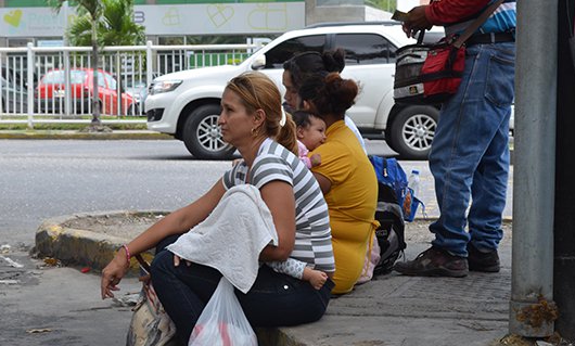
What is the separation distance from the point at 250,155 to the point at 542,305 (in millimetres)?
1277

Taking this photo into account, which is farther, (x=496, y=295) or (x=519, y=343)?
(x=496, y=295)

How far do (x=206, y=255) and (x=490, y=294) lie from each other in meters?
1.53

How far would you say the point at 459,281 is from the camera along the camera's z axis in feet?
16.7

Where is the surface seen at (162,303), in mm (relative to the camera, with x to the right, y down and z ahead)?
(-463, 481, 3890)

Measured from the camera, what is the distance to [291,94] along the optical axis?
544cm

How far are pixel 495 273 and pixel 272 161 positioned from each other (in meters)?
1.85

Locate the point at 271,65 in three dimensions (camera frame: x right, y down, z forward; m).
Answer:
(-0.21, -1.43, 14.14)

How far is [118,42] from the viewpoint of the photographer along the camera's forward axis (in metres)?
23.6

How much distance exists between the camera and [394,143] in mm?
13797

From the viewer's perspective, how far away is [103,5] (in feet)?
76.0

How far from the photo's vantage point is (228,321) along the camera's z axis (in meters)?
3.80

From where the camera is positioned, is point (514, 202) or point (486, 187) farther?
point (486, 187)

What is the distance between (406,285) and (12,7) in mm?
33023

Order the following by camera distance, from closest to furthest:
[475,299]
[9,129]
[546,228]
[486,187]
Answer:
[546,228]
[475,299]
[486,187]
[9,129]

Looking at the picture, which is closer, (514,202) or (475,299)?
(514,202)

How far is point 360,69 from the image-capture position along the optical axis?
14.0 m

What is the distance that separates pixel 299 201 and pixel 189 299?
2.01ft

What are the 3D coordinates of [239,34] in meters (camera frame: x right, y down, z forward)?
(-1.53, -4.39, 33.45)

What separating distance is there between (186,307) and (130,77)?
15976mm

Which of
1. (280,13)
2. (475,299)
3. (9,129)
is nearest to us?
(475,299)

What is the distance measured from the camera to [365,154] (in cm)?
492

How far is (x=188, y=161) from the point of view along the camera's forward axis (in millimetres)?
13725
